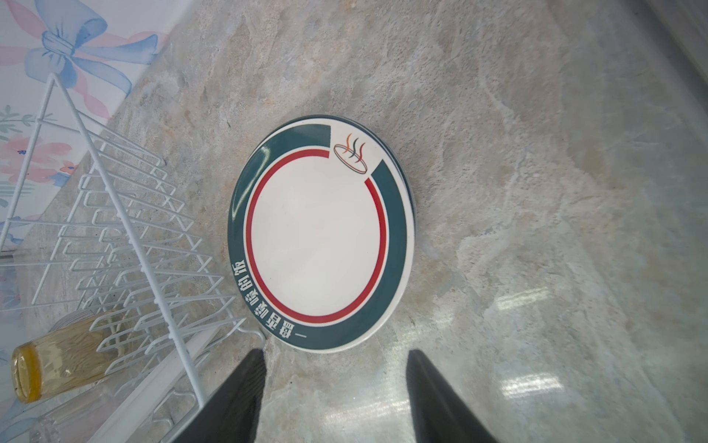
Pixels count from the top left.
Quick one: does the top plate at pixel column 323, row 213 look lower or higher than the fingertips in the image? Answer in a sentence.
In the image, the top plate at pixel column 323, row 213 appears higher than the fingertips.
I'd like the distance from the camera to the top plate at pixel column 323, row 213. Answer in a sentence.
The distance from the camera to the top plate comes out to 0.227 m.
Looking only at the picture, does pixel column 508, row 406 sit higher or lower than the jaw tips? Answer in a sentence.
Pixel column 508, row 406 is lower in the picture.
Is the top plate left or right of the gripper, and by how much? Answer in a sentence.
The lateral move that lines the hand up with the top plate is 0.009 m to the left.
